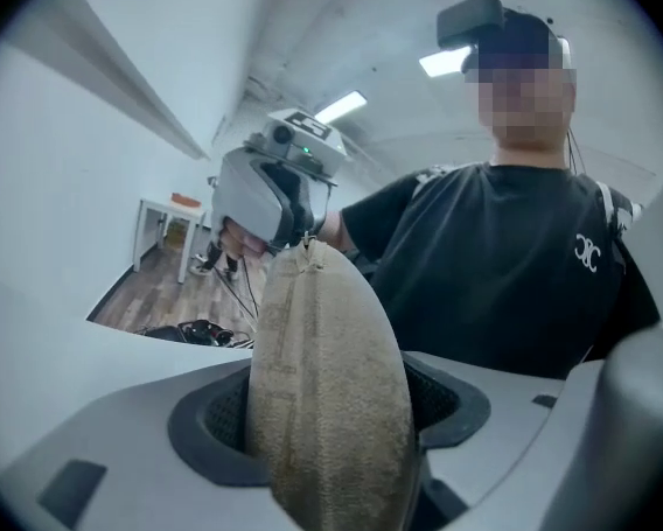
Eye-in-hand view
Need depth of the spot at (371, 144) from the camera.
A: 3.47 m B: 1.71 m
A

What's the depth of the spot at (197, 168) in this frame?
A: 1.32 m B: 2.65 m C: 5.29 m D: 0.66 m
B

What depth does the camera see the spot at (419, 121) at?
A: 3.90 m B: 6.63 m C: 1.35 m D: 2.29 m
D

Q: distance between the spot at (419, 121) and the spot at (197, 168)?
A: 0.96 m B: 1.97 m C: 4.05 m
C

Depth to the spot at (284, 173), please.
A: 0.28 m B: 0.14 m
B

Measure the spot at (376, 121) to the spot at (371, 144), straight line.
A: 1.31 m B: 0.69 m
B

Find the distance between the spot at (376, 121) and the camera.
A: 1.65 m B: 2.78 m C: 0.98 m
B

depth from camera for the spot at (339, 147)
A: 0.16 m B: 0.09 m C: 0.27 m
A

